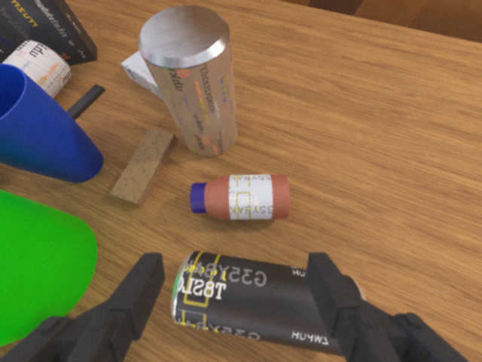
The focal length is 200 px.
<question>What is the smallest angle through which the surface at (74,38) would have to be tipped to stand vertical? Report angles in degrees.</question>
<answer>0</answer>
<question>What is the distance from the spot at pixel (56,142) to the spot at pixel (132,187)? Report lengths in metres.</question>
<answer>0.071</answer>
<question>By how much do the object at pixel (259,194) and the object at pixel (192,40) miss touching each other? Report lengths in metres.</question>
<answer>0.037</answer>
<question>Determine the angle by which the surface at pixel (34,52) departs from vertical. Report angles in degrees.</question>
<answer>61</answer>
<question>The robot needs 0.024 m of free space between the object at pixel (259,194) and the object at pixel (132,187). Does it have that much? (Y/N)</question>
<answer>Y</answer>
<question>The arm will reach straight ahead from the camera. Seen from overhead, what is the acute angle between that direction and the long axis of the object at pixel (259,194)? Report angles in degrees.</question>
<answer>86</answer>
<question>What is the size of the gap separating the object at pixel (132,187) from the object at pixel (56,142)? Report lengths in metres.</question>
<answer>0.035</answer>
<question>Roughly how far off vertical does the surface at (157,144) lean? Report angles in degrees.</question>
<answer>90</answer>
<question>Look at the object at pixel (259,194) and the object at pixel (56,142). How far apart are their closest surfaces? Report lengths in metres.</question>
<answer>0.117</answer>
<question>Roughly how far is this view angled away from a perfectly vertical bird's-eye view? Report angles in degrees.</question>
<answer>23</answer>
